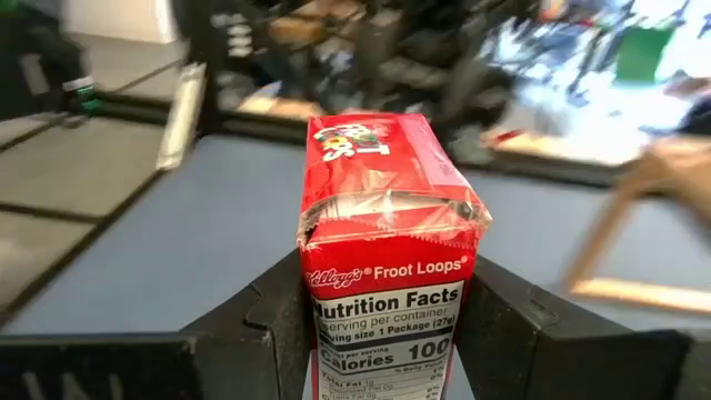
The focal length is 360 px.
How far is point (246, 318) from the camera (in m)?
0.063
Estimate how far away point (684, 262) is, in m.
0.432
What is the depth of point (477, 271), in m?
0.082
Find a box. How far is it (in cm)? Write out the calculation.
Location: (393, 222)
Endpoints: (301, 256), (476, 256)
Size in the image = 476 - 301 = 175 px
Physical size ~ 3.7 cm
Depth = focal length * physical size / size in the image = 360 * 3.7 / 175 = 7.6 cm
